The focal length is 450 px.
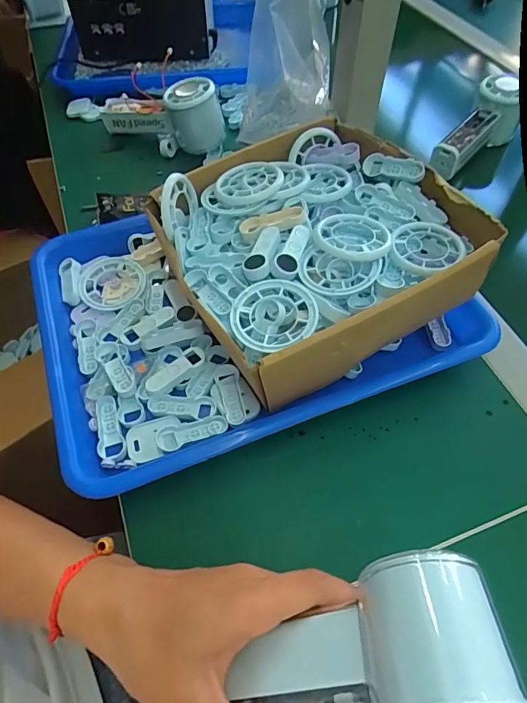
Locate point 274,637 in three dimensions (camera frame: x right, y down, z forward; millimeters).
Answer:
(5, 137, 212)

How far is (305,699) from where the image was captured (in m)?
0.19

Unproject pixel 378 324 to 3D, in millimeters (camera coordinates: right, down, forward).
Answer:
(75, -17, 289)

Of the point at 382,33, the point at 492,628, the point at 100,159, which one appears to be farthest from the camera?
the point at 100,159

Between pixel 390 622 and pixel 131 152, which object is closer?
pixel 390 622

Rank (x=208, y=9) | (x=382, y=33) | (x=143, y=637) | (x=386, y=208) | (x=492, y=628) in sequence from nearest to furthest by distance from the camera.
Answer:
(x=492, y=628), (x=143, y=637), (x=386, y=208), (x=382, y=33), (x=208, y=9)

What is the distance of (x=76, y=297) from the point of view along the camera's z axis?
392 millimetres

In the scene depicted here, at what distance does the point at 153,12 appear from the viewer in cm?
59.0

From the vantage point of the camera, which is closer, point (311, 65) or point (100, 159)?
point (311, 65)

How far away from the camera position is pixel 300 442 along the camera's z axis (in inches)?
12.83

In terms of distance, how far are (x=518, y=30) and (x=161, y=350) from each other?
826 millimetres

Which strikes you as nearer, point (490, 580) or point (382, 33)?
point (490, 580)

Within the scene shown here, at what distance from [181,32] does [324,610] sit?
2.294 feet

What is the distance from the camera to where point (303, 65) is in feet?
1.24

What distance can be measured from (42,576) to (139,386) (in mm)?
139

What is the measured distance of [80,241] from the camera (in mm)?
413

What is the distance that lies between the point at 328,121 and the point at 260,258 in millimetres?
159

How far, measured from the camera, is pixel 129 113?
0.52m

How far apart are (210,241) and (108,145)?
29.6 cm

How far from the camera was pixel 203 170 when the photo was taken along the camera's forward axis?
14.62 inches

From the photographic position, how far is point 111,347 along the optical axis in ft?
1.17

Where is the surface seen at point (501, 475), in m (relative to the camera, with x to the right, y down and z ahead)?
(0.164, 0.085, 0.306)

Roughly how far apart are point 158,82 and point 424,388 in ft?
1.68
